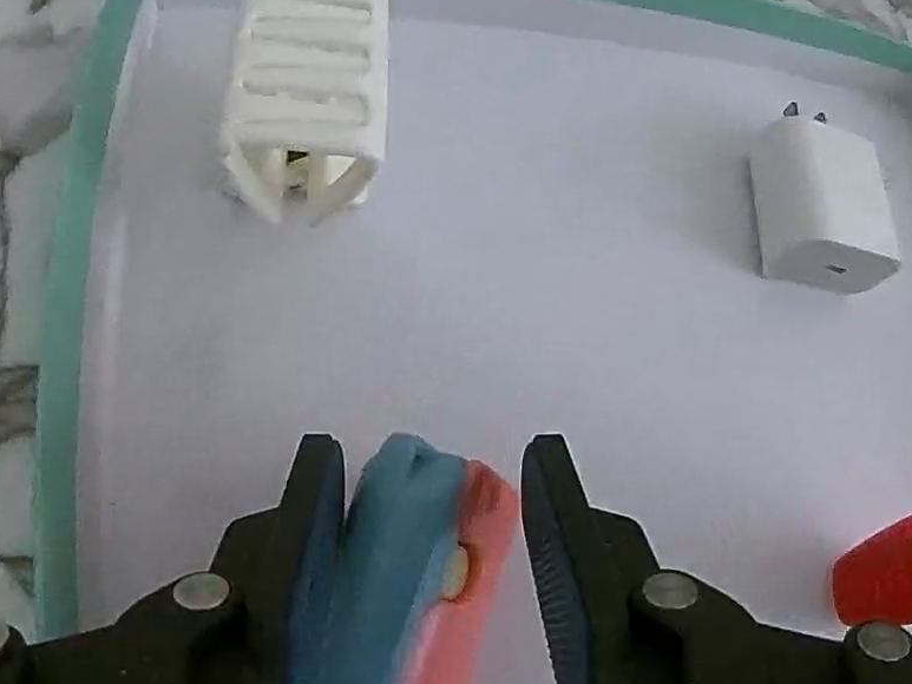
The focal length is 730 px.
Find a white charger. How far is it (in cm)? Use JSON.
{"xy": [819, 197], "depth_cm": 17.9}
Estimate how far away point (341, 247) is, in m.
0.172
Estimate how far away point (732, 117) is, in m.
0.219
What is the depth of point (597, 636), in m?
0.075
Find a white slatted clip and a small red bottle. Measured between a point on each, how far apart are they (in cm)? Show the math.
White slatted clip: at (304, 81), depth ≈ 13.3 cm
Small red bottle: at (901, 571), depth ≈ 13.9 cm
Gap across the image ≈ 17.7 cm
Depth gap = 13.9 − 13.3 = 0.6 cm
Straight-line distance = √(gap across the image² + depth gap²) = √(17.7² + 0.6²) = 17.7 cm
